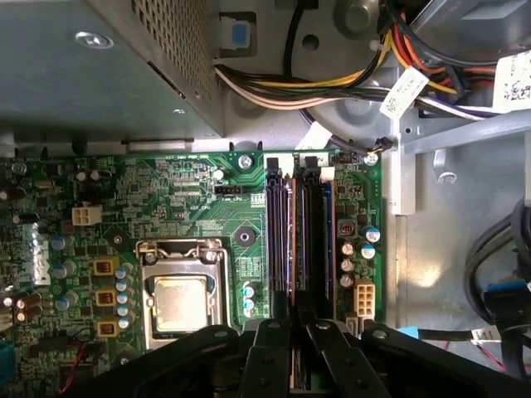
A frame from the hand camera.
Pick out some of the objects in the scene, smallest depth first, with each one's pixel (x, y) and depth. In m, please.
- black cable: [398, 20], 0.123 m
- black cable: [512, 342], 0.172 m
- black cable: [372, 65], 0.177 m
- black cable: [470, 77], 0.182 m
- multicolored wire bundle: [284, 91], 0.183 m
- black cable: [423, 334], 0.185 m
- green motherboard: [105, 262], 0.186 m
- black cable: [335, 140], 0.188 m
- black cable: [304, 113], 0.193 m
- black cable: [299, 11], 0.194 m

